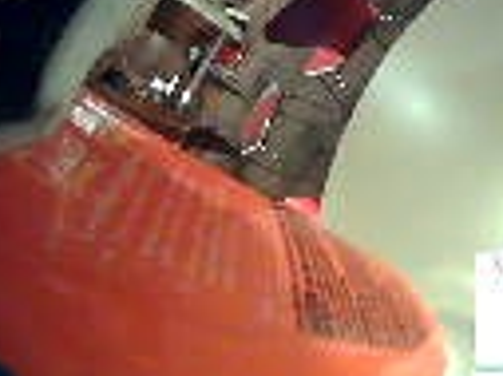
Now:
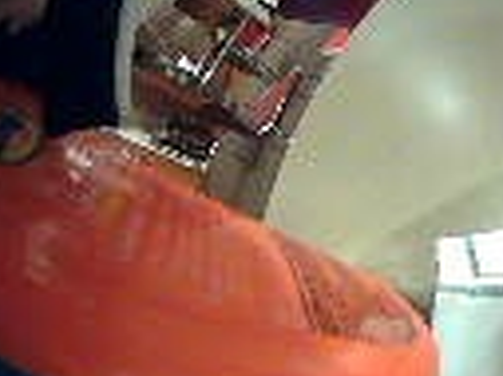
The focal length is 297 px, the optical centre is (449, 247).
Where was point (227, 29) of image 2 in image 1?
[201, 48]
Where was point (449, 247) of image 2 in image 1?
[481, 261]
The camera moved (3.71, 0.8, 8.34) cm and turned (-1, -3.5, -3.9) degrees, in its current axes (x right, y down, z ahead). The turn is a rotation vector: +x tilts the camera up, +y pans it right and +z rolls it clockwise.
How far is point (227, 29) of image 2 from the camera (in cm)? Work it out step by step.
Same point in image 1: (201, 48)
Lens distortion: too large to triangulate
Depth by eye ≈ 320.1 cm
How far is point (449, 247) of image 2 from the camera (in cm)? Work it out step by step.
Same point in image 1: (481, 261)
Lens distortion: small
Corrected for the turn = (481, 261) rotated by (1, 3.5, 3.9) degrees = (499, 259)
Parallax in x = 499 - 449 = 50 px
Pixels from centre = 499 - 449 = 50 px
Depth = (focal length × move right - pixels from centre × move ahead) / parallax = (297 × 3.71 - 50 × 8.34) / 50 = (1101.87 - 417) / 50 = 684.87 / 50 = 13.7 cm
